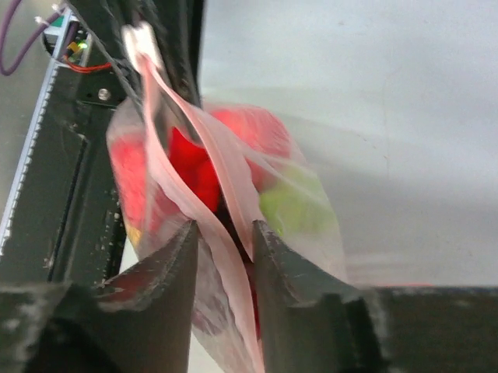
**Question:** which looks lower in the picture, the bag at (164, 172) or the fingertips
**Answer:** The fingertips

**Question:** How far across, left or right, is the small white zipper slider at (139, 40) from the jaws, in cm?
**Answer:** 3 centimetres to the left

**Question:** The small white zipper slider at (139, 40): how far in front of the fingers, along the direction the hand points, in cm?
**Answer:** 3 centimetres

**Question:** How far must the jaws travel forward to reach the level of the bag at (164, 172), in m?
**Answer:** 0.01 metres

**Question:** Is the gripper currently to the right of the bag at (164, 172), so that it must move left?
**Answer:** Yep

